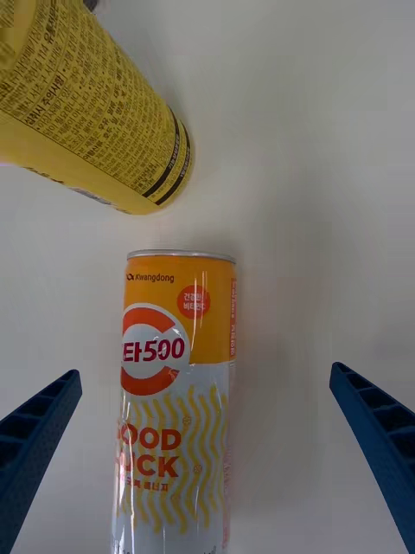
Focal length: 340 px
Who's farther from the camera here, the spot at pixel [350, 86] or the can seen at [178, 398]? The spot at pixel [350, 86]
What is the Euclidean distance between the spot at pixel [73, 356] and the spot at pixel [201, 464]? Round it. 12 cm
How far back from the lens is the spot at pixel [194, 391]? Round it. 14 cm
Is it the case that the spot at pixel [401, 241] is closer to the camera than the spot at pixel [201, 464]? Nope
